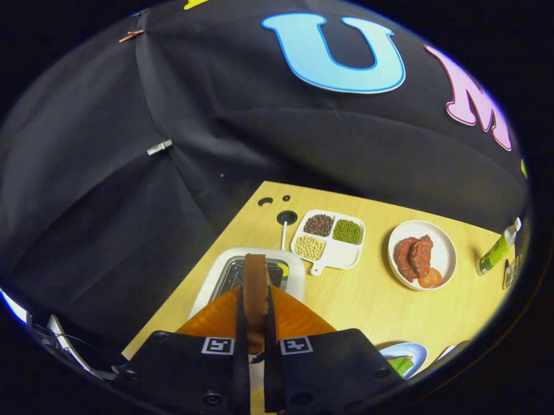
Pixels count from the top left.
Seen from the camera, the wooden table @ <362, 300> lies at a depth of 305 millimetres.
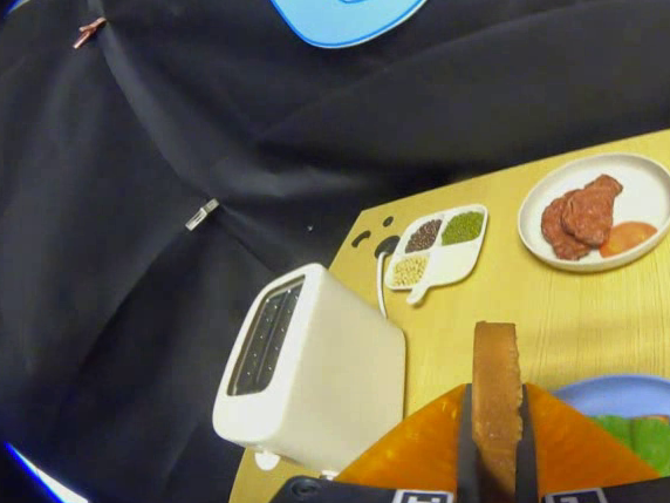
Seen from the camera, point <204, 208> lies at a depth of 1006 millimetres.
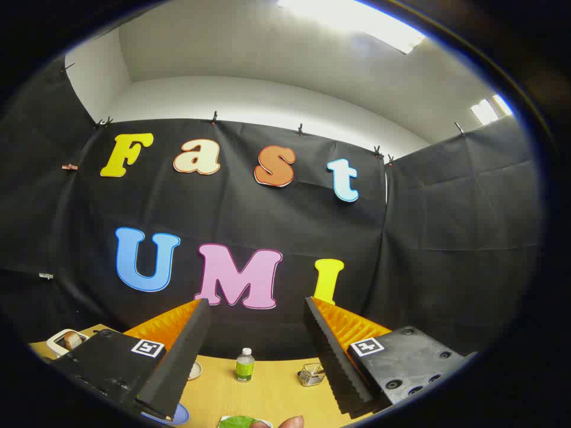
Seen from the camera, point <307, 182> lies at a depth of 999 millimetres.
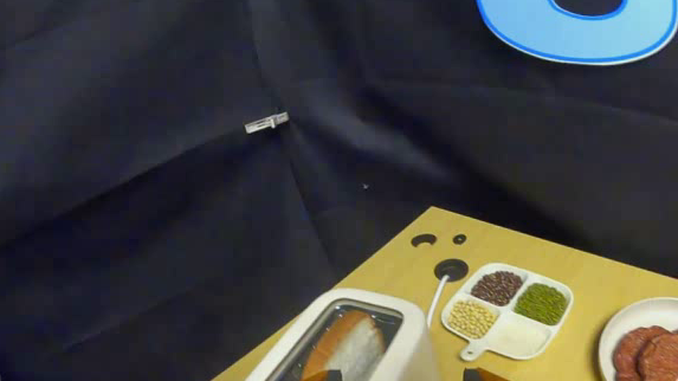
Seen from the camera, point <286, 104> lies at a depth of 902 millimetres.
